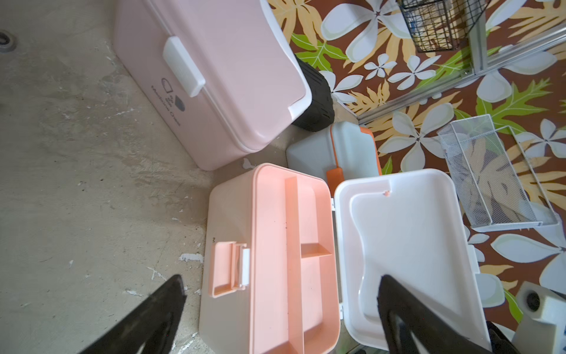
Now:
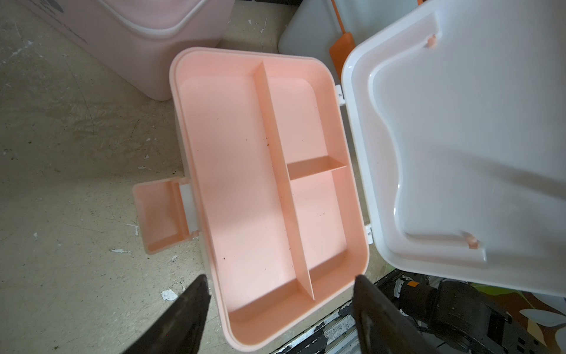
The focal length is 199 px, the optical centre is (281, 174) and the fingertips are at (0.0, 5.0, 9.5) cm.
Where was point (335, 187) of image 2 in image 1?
[320, 269]
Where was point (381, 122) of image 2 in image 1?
[355, 230]
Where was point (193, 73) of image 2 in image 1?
[262, 173]
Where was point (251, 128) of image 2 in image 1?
[279, 214]
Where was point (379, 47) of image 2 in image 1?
[358, 185]
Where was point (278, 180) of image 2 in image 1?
[289, 256]
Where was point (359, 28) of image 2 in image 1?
[347, 168]
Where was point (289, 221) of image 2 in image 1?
[293, 289]
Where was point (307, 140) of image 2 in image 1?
[308, 229]
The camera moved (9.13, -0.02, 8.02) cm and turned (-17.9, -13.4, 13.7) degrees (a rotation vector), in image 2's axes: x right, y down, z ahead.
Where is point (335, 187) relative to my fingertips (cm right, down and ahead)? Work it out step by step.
Match in image 1: (320, 269)
Lens distortion: small
Without the rotation = (320, 269) rotated by (17.9, 13.4, -13.7) degrees = (380, 189)
Shift in x = 380 - 335 = 45 px
Pixels from centre = 380 - 281 = 99 px
Depth = (focal length * move right - pixels from centre * move ahead) / shift = (199 * 9.13 - 99 * 8.02) / 45 = (1816.87 - 793.98) / 45 = 1022.89 / 45 = 22.7 cm
Right of the camera ~ 6.1 cm
Down from the camera ~ 1.3 cm
Offset = (right, down, depth) - fingertips = (6.1, 1.3, 22.7) - (0.0, 5.0, 9.5) = (6.1, -3.7, 13.2) cm
Between the fingers? no
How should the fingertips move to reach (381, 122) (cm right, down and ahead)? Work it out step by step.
Match in image 1: (355, 230)
Lens distortion: small
Without the rotation = (355, 230) rotated by (17.9, 13.4, -13.7) degrees = (416, 143)
Shift in x = 416 - 381 = 35 px
Pixels from centre = 416 - 281 = 135 px
Depth = (focal length * move right - pixels from centre * move ahead) / shift = (199 * 9.13 - 135 * 8.02) / 35 = (1816.87 - 1082.7) / 35 = 734.17 / 35 = 21.0 cm
Right of the camera ~ 10.5 cm
Down from the camera ~ -5.3 cm
Offset = (right, down, depth) - fingertips = (10.5, -5.3, 21.0) - (0.0, 5.0, 9.5) = (10.5, -10.3, 11.5) cm
Between the fingers? no
